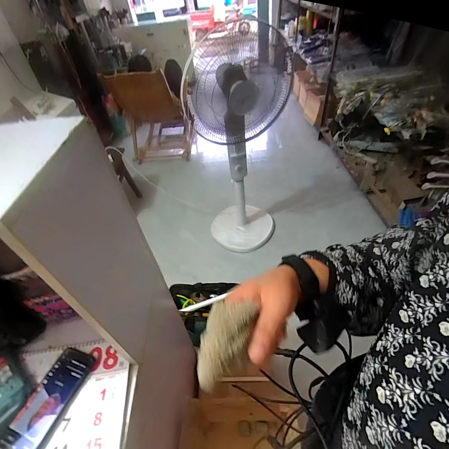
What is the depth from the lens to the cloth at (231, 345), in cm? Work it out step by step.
Edge pixels: (233, 301), (209, 392)
True size across the line of sight ≈ 7.8 cm
Size in the image = √((233 - 209)² + (392 - 301)²) = 94 px
Focal length ≈ 260 px
Depth = focal length · true size / size in the image = 260 · 7.8 / 94 = 21.6 cm
